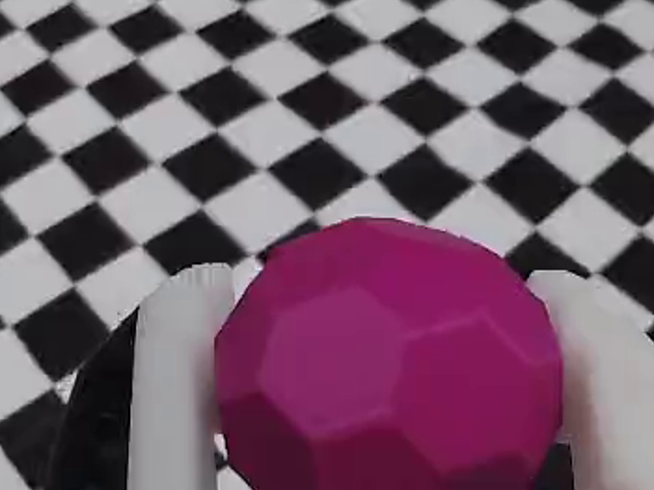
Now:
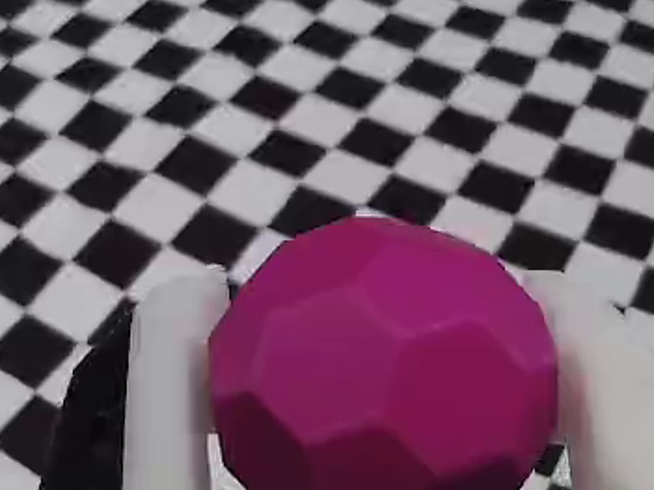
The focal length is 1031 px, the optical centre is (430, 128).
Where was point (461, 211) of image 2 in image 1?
out of view
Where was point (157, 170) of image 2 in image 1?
[581, 106]
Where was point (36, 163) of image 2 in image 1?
[450, 71]
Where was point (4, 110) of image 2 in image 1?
[415, 8]
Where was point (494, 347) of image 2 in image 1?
on the gripper
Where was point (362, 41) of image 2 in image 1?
out of view
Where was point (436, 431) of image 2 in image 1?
moved
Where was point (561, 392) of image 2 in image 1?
on the gripper
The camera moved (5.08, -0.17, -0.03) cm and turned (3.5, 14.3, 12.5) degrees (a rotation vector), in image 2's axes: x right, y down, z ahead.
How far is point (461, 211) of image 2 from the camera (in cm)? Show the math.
Match in image 1: out of view, so can't triangulate
Depth: about 29.7 cm
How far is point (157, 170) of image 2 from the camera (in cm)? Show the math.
Match in image 1: (581, 106)
Lens distortion: too large to triangulate
Depth: about 29.8 cm
